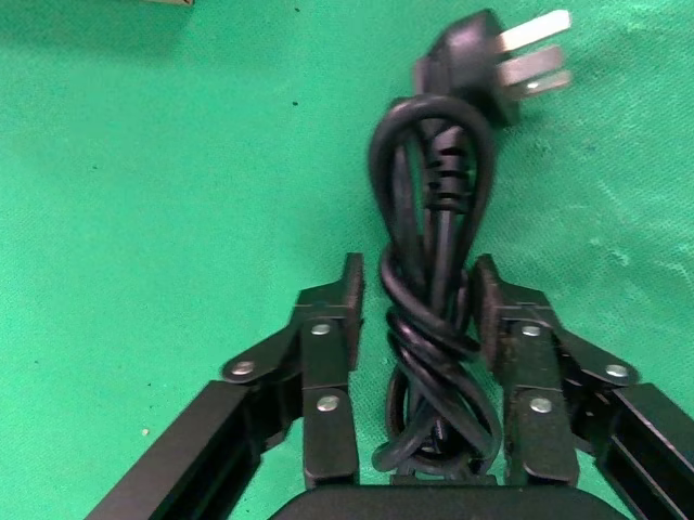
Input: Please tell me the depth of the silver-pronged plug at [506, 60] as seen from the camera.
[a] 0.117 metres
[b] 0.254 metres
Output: a
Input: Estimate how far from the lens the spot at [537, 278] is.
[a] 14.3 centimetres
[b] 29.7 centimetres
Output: a
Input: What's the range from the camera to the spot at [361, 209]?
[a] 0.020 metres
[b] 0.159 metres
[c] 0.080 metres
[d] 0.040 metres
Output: b
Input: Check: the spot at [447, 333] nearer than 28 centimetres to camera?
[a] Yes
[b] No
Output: a
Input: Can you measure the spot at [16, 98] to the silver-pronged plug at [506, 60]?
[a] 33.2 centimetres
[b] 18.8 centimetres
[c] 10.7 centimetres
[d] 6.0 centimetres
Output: b
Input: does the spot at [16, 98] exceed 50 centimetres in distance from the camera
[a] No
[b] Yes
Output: a
